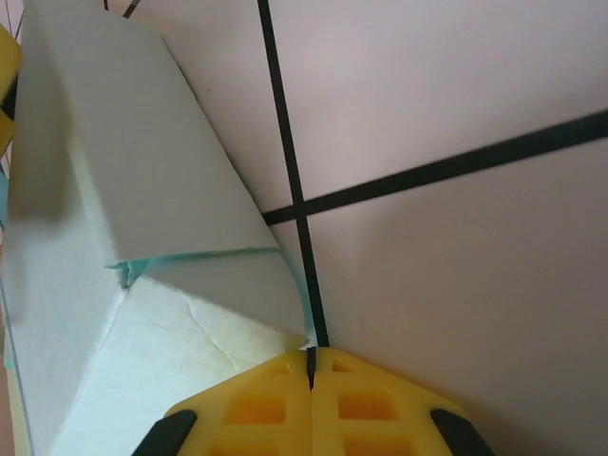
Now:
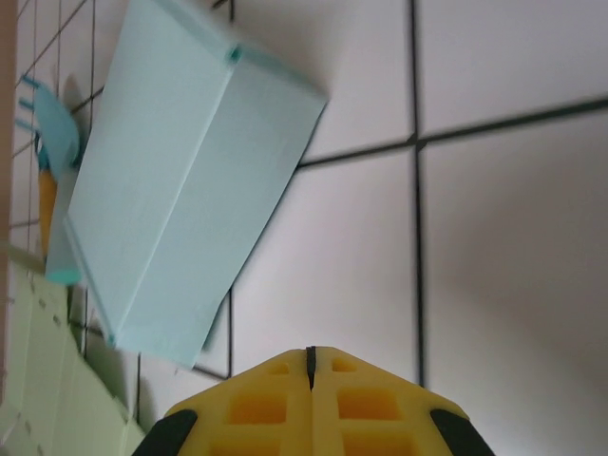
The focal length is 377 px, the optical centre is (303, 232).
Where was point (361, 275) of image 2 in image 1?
hidden
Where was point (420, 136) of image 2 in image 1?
[302, 201]
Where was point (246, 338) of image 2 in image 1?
hidden
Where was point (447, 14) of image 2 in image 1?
[305, 40]
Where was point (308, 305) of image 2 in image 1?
hidden
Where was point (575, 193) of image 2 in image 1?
[488, 281]
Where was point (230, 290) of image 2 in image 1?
hidden
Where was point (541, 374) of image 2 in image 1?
out of view
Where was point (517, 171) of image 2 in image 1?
[414, 248]
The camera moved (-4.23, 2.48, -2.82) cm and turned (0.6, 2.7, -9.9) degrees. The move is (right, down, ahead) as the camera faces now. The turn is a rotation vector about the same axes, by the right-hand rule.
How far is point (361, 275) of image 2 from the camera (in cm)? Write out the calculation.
In image 1: hidden, so can't triangulate
Estimated depth ≈ 13.8 cm
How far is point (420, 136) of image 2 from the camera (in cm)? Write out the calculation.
In image 1: (302, 201)
Lens distortion: small
With the camera's turn undone = (302, 201) rotated by (-0.6, -2.7, 9.9) degrees = (289, 204)
Shift in x = 289 - 420 = -131 px
Pixels from centre = 289 - 303 = -14 px
Depth = (focal length * move right - pixels from centre * move ahead) / shift = (377 * (-4.23) - (-14) * (-2.82)) / (-131) = (-1594.71 - 39.48) / (-131) = -1634.19 / (-131) = 12.5 cm
